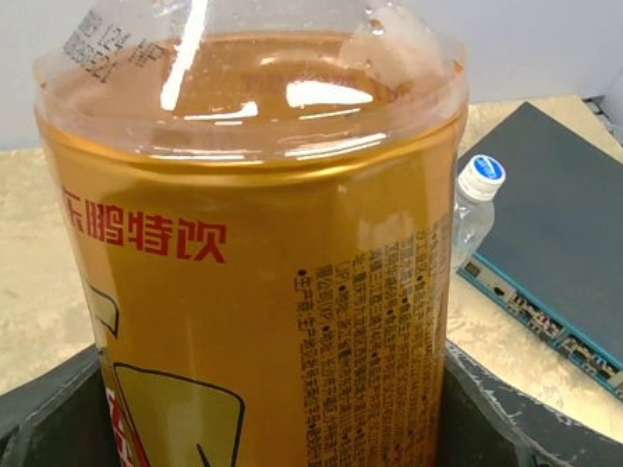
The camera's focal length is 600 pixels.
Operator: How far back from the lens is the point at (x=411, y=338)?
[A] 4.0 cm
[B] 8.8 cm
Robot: [B] 8.8 cm
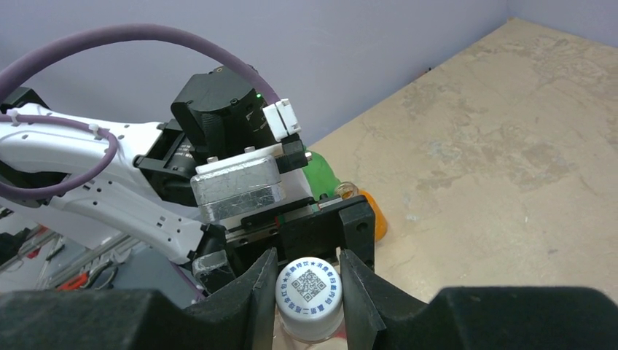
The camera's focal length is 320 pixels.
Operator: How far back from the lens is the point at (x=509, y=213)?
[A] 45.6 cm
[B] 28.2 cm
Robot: [A] 45.6 cm
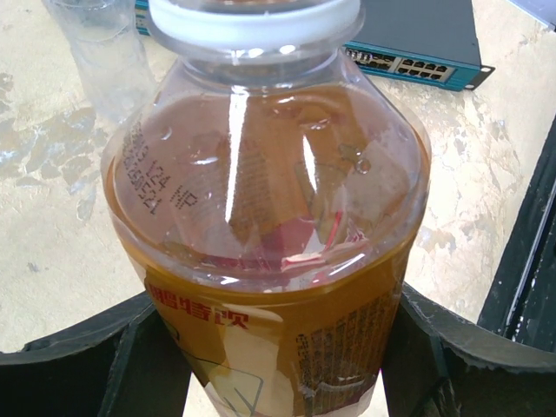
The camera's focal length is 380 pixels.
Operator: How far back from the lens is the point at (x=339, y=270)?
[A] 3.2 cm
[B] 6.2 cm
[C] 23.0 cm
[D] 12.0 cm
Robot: [B] 6.2 cm
